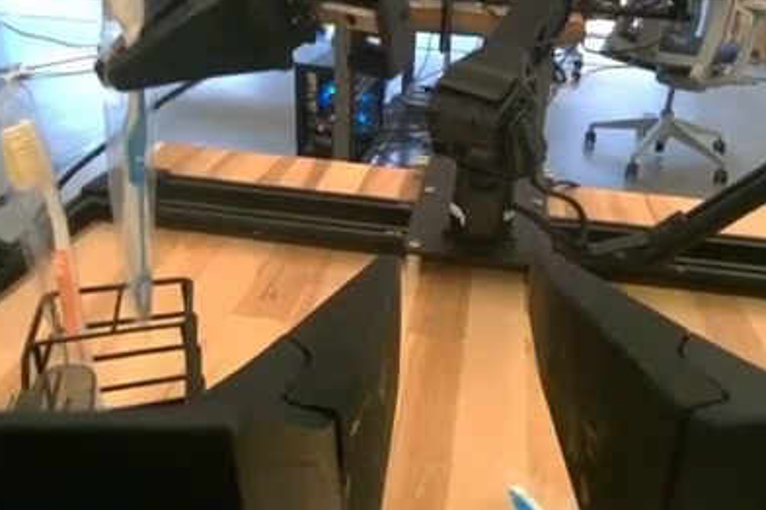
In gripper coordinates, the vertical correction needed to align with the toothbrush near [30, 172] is 44 mm down.
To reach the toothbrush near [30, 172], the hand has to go left.
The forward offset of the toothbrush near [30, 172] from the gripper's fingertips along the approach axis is 173 mm.
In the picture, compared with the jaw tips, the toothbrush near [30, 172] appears higher.
